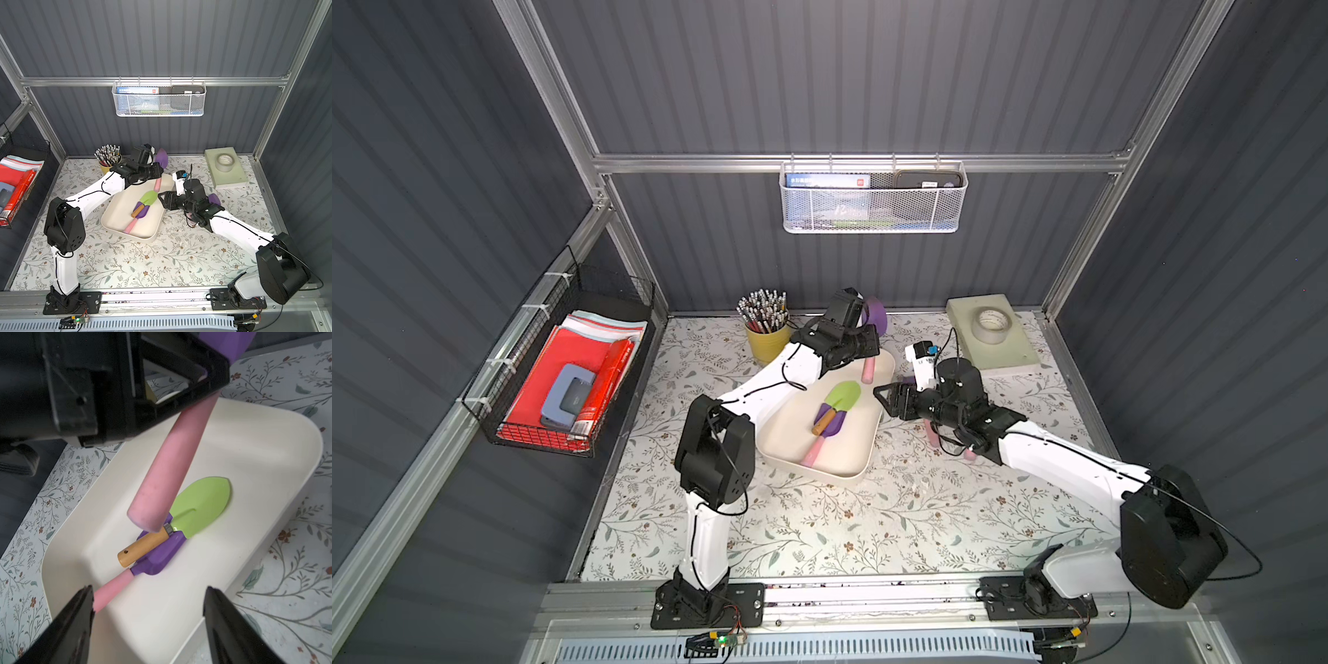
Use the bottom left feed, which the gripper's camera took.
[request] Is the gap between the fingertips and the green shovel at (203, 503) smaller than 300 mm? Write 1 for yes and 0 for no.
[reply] 1
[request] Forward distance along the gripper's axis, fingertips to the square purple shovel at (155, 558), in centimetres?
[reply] 14.4
